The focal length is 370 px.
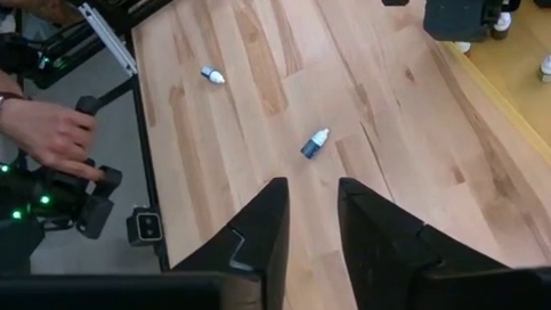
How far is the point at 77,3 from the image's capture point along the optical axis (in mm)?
670

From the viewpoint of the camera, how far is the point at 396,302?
7.1 centimetres

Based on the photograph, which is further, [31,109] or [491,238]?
[31,109]

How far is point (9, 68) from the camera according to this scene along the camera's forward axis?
30.47 inches

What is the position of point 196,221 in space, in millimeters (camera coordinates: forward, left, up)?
(597, 124, -104)

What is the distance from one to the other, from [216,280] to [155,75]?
0.72m

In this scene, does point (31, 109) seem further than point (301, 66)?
No

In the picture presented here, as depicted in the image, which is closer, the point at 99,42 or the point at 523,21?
the point at 523,21

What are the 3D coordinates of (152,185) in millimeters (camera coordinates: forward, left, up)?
(655, 214, -52)

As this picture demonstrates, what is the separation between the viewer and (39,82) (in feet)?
2.77

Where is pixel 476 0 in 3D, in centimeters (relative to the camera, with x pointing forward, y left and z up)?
(31.1, -17.5, 13.5)

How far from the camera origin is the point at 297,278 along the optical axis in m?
0.51

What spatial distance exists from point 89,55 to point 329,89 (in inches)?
22.58

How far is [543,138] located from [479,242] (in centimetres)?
13.6

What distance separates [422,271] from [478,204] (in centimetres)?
42.0

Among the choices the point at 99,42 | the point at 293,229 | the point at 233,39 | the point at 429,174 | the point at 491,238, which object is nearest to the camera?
the point at 491,238

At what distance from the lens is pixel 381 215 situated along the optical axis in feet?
0.27

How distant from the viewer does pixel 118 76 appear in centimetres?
75.8

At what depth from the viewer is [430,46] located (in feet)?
1.58

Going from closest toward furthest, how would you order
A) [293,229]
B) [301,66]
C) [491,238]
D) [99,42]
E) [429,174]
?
[491,238]
[429,174]
[293,229]
[301,66]
[99,42]

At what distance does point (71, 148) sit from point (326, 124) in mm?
341

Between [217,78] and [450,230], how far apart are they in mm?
416

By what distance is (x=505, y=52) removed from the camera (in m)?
0.44
